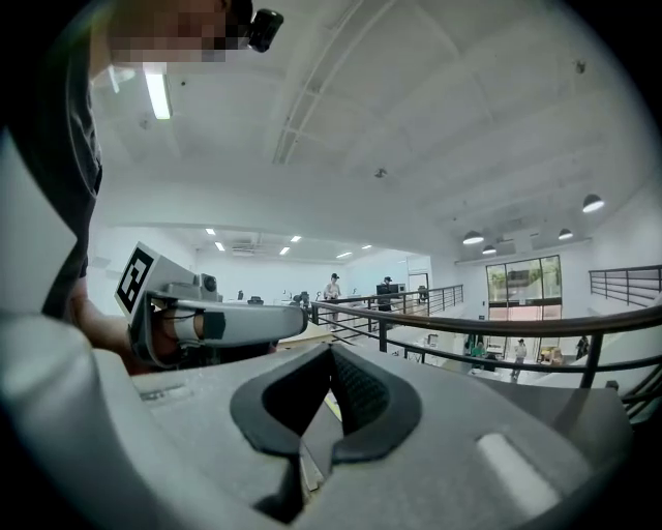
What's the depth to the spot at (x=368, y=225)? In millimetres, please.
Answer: about 3227mm
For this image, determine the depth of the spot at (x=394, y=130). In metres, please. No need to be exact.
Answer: about 1.96m
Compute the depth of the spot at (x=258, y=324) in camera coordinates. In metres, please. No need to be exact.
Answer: about 0.10m
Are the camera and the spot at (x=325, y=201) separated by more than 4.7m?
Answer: no
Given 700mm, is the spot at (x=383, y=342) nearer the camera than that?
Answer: no
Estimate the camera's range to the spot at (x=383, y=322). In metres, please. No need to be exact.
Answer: about 1.25m
